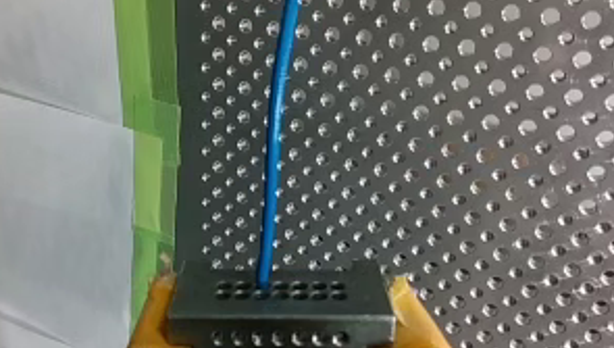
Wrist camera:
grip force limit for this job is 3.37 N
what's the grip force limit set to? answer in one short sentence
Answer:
the grip force limit is 3.37 N.
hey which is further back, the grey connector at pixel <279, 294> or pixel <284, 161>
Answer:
Pixel <284, 161> sits farther back.
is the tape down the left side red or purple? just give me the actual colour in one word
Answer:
green
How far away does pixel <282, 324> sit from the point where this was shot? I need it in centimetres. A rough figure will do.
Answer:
It's about 12 cm away.
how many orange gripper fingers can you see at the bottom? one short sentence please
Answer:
there are two orange gripper fingers.
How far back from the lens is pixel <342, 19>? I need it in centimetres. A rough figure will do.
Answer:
I'd estimate 39 cm.
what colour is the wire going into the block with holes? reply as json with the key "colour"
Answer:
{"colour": "blue"}
